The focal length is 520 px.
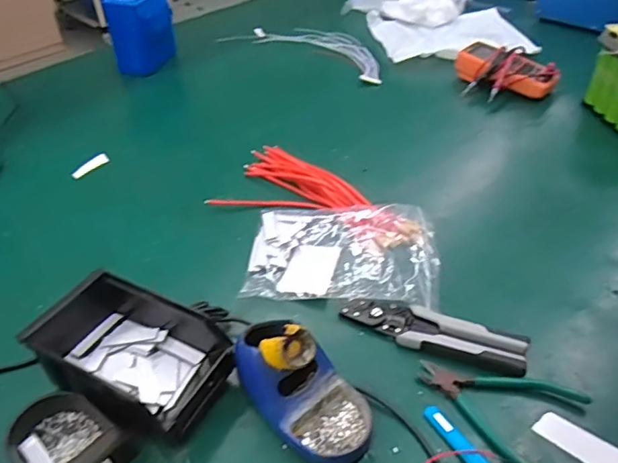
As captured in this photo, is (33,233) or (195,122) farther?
(195,122)

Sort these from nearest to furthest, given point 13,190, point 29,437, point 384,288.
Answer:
point 29,437
point 384,288
point 13,190

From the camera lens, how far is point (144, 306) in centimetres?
57.1

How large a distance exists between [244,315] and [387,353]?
0.17 metres

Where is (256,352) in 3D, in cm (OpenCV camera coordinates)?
(-4.7, 10.9, 46.8)

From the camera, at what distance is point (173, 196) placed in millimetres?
765

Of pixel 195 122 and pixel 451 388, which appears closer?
pixel 451 388

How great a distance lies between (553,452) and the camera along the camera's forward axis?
0.46 metres

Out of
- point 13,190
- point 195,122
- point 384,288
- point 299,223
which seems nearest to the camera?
point 384,288

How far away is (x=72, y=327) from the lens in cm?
52.0

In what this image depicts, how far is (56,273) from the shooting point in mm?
661

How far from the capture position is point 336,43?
1.15 m

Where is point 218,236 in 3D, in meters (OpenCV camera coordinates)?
(-0.120, 0.007, 0.697)

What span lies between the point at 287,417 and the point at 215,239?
0.29 m

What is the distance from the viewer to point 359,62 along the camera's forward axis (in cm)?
108.0

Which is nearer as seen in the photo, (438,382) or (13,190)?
(438,382)

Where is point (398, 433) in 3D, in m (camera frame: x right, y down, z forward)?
(0.082, 0.184, 0.476)

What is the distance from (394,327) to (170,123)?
0.58m

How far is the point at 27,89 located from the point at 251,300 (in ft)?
2.44

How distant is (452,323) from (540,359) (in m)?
0.10

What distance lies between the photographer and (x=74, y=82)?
106.7 centimetres

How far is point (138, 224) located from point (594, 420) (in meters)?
0.58

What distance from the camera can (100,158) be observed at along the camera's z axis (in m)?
0.82
